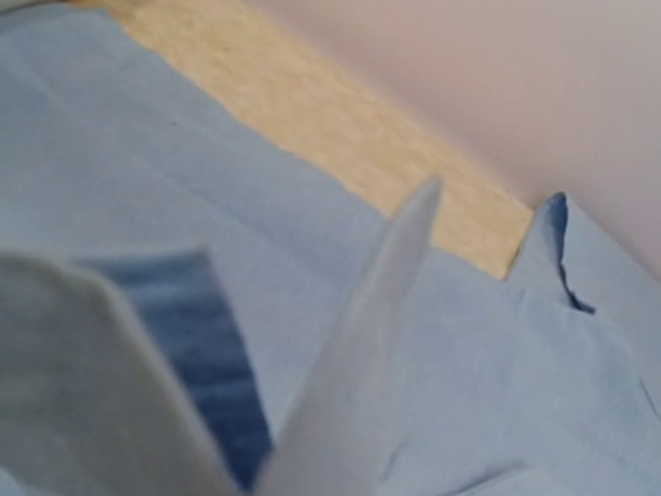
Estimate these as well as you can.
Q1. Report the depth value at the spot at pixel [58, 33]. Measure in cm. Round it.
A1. 36

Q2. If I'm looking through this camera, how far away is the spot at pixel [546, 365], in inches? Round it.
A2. 14

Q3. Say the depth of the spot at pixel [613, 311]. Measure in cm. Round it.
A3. 47

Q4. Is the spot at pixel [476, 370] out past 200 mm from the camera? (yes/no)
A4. yes

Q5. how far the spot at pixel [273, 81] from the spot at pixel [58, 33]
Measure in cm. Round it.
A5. 15

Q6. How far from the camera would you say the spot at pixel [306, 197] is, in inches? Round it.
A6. 14

